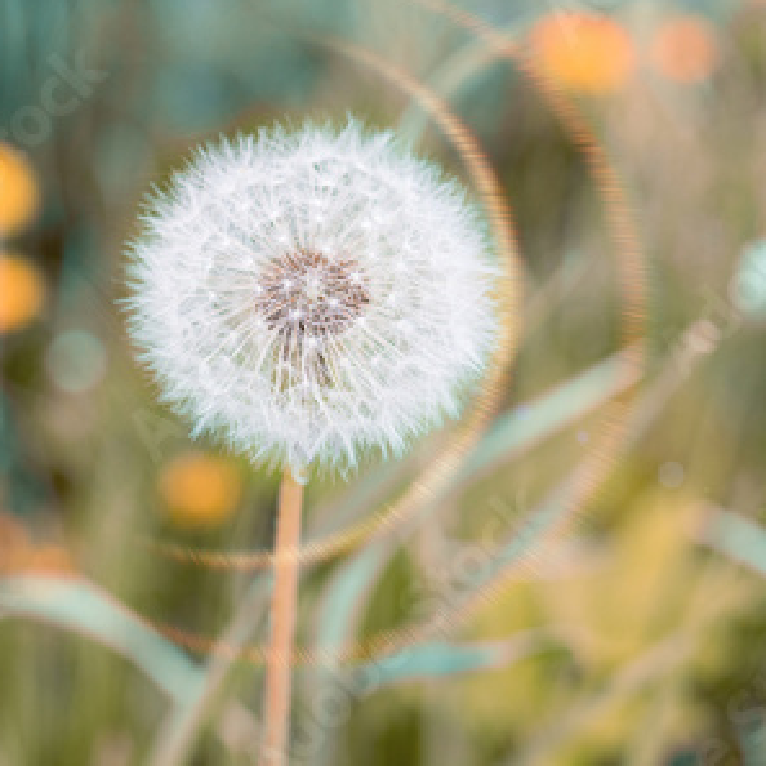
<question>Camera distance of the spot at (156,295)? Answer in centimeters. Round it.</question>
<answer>27</answer>
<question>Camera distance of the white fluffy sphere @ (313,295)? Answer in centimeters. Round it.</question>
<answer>26</answer>
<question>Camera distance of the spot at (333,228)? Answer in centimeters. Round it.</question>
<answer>27</answer>
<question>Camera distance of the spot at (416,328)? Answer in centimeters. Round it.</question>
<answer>27</answer>
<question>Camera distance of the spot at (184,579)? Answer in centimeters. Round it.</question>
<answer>39</answer>
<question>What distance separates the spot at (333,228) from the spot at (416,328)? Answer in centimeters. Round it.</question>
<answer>2</answer>
